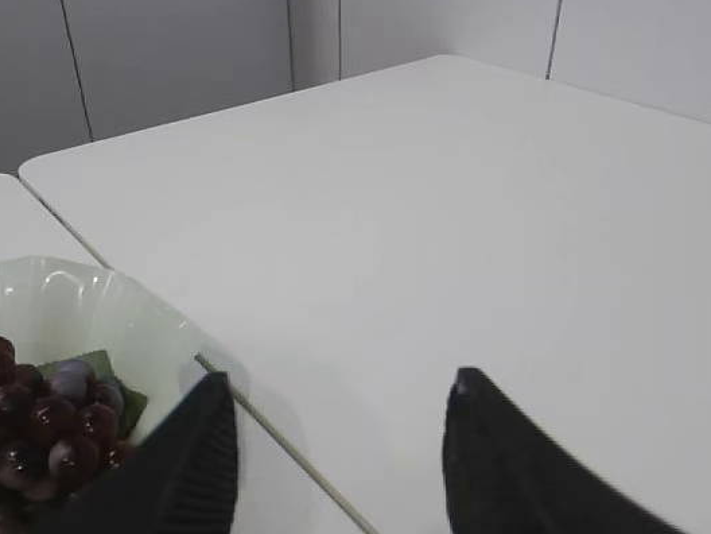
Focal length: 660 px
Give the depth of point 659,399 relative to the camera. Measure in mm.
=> About 358 millimeters.
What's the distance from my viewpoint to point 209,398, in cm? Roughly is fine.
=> About 10 centimeters.
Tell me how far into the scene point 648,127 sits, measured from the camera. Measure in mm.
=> About 698 millimeters.
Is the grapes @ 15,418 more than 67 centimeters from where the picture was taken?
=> No.
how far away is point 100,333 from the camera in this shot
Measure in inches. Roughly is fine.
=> About 14 inches.
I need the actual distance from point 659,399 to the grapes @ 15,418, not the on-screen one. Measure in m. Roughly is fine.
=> About 0.31 meters.
